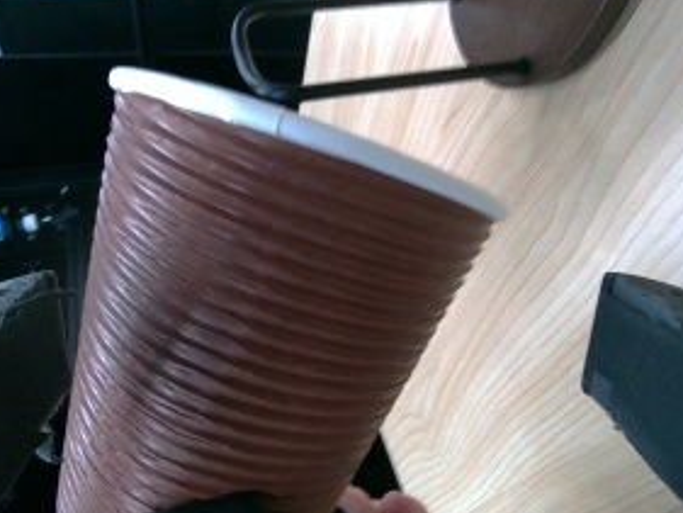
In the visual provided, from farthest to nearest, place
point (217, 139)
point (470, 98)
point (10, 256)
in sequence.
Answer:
point (10, 256), point (470, 98), point (217, 139)

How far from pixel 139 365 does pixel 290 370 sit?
0.099 ft

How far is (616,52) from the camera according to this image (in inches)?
8.26

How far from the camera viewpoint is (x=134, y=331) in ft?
0.256

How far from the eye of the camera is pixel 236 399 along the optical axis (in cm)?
7.4

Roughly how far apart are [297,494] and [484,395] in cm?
26.1

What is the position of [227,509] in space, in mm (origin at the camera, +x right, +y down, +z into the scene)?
(-17, 38, 78)

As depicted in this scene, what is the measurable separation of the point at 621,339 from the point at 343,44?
39.8cm

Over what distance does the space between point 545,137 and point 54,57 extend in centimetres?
121.0

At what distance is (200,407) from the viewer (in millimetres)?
77

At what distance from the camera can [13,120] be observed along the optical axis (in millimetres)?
1158

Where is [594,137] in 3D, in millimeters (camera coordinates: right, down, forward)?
(100, -48, 224)

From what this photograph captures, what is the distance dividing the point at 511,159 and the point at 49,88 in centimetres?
121.0

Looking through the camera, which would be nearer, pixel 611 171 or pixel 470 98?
pixel 611 171

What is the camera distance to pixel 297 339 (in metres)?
0.073

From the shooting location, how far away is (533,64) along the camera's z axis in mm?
234

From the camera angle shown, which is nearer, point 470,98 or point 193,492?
point 193,492

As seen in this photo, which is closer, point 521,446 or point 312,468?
point 312,468

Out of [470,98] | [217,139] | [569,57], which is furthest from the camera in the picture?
[470,98]

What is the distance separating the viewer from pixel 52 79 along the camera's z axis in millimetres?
1141

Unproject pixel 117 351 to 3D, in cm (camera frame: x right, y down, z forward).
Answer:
(-4.0, 1.7, 9.0)

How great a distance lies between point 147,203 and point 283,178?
0.021 m

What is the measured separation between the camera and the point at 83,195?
1.234 metres
